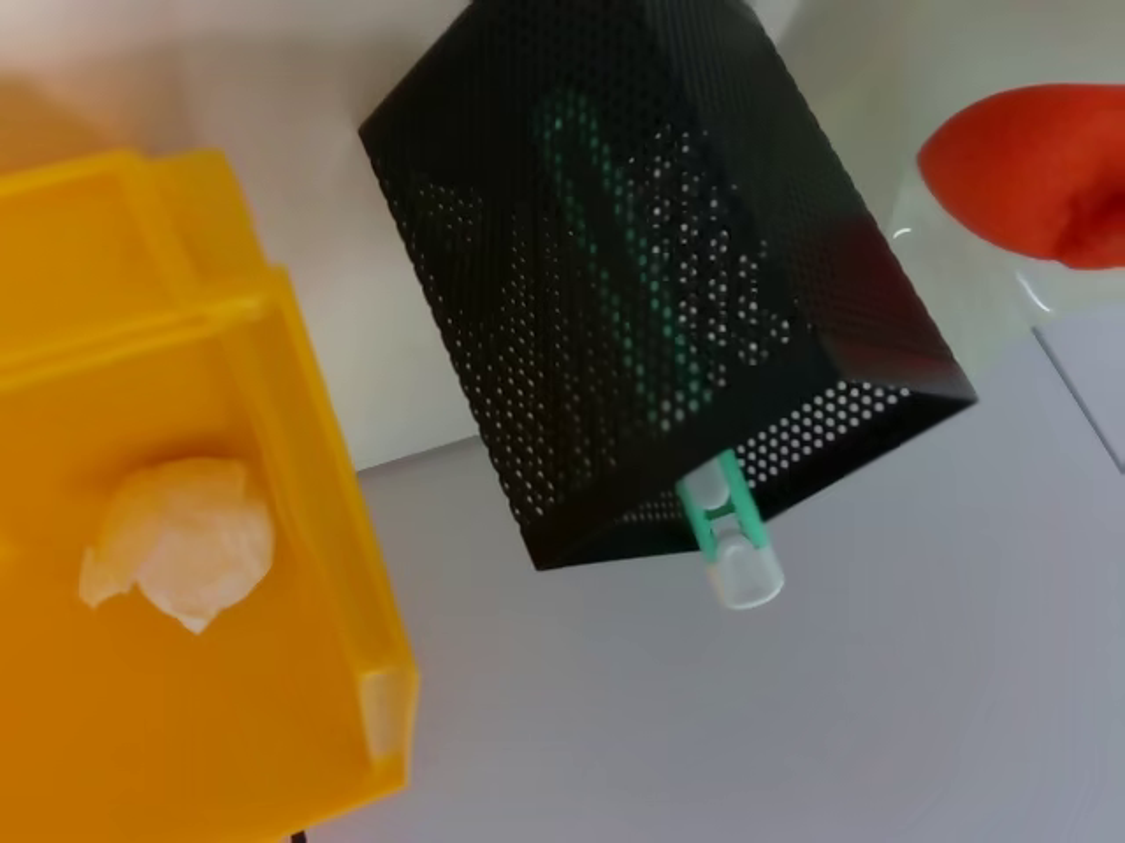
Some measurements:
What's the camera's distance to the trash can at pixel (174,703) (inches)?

Maybe 13 inches.

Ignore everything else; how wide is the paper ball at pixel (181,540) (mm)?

Just about 48 millimetres.

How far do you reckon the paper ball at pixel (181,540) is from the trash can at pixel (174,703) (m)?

I get 0.06 metres.

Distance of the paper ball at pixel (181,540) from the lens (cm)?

The paper ball at pixel (181,540) sits about 30 centimetres away.

